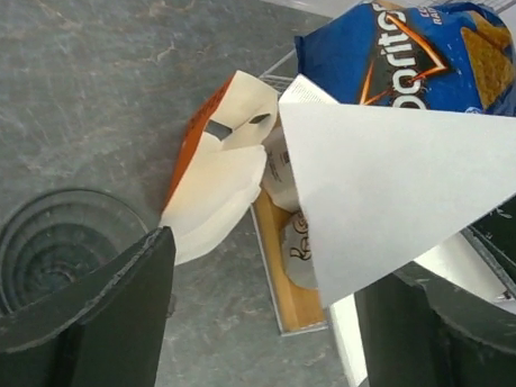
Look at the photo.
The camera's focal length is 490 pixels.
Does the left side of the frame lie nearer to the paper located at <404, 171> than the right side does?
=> no
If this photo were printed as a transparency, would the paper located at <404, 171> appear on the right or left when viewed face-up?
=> right
